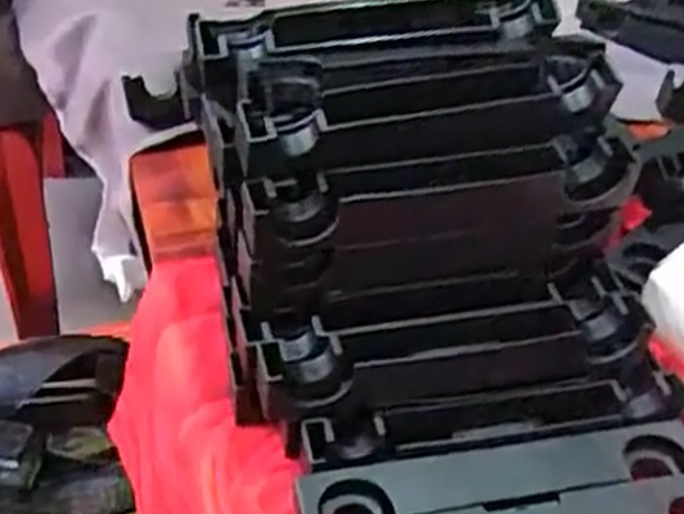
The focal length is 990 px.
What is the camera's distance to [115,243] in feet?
2.907

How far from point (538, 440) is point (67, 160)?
1.358 metres

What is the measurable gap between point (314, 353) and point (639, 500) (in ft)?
0.536

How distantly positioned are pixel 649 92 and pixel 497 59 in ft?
1.029

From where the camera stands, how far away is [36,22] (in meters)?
0.903

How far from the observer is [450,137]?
1.594 ft

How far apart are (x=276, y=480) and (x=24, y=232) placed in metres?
0.778

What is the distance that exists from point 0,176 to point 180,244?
575mm

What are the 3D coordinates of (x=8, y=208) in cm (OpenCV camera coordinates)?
(-38.7, -5.6, 114.4)

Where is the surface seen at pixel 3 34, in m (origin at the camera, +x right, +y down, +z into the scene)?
(-0.337, -0.221, 0.975)

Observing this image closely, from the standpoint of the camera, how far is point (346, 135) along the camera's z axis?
46.8 centimetres

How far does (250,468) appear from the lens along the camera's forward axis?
48.4 centimetres

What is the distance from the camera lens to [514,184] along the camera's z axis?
488 mm

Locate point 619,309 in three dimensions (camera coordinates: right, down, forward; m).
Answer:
(0.141, 0.026, 0.507)

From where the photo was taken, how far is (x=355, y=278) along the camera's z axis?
0.489m

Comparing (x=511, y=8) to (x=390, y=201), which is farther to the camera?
(x=511, y=8)

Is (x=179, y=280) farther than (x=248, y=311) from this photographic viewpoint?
Yes

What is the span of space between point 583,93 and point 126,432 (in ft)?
1.110

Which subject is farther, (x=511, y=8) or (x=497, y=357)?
(x=511, y=8)

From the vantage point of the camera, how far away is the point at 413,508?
0.447 metres

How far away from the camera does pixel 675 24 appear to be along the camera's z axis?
84.7cm
